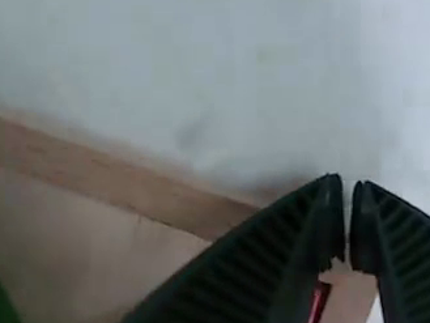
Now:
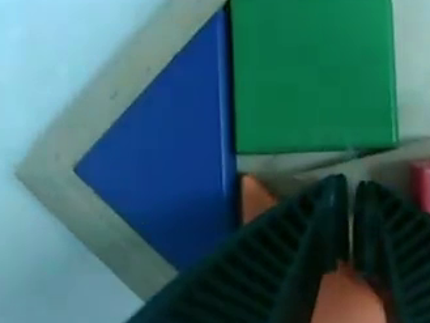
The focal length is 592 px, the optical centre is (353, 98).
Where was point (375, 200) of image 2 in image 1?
on the gripper
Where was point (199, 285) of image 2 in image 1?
on the gripper
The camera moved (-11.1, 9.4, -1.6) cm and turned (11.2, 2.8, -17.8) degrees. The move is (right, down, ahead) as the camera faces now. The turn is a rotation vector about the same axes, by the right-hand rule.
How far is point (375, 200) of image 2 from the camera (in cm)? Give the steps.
Same point in image 1: it moves with the camera, so can't triangulate
Estimated depth ~ 11.9 cm
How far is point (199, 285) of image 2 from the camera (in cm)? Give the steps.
Same point in image 1: it moves with the camera, so can't triangulate
Estimated depth ~ 9.5 cm
